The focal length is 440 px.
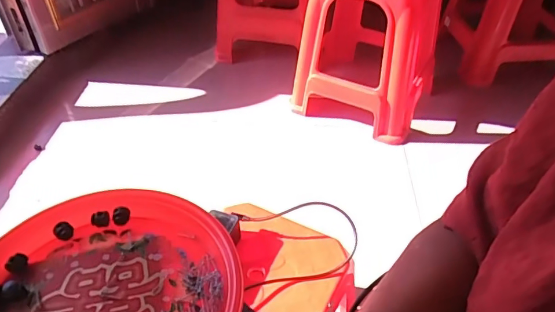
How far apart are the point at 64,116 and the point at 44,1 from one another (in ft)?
1.24

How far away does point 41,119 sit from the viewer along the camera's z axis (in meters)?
1.42

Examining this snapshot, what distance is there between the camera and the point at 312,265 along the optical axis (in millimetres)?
677

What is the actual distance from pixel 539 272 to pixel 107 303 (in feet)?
1.08

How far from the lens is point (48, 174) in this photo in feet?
4.52

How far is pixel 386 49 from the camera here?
1.25 metres

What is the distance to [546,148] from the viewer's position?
26.1cm

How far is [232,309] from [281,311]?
285 millimetres

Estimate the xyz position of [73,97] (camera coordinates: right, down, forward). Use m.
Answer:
(-0.764, -0.219, 1.647)

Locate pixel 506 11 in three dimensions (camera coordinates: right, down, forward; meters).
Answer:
(0.772, -0.487, 1.478)

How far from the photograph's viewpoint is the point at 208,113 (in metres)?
1.48

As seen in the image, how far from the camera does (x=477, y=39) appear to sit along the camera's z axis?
5.111 feet

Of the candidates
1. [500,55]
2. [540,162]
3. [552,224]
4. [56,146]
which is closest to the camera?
[552,224]

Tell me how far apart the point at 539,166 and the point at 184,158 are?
142.8 centimetres

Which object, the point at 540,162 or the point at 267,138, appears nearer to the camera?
the point at 540,162

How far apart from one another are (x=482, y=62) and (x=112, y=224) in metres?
1.48

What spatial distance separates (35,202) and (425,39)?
3.956 ft

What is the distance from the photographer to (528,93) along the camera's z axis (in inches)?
62.37

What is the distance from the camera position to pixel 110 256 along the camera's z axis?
0.42m

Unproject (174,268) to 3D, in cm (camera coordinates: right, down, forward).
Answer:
(-9.6, 10.5, 40.9)

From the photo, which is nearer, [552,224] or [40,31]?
[552,224]

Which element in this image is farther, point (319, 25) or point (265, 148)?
point (265, 148)

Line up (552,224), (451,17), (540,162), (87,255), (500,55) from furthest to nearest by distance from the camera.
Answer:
(451,17) > (500,55) > (87,255) > (540,162) > (552,224)
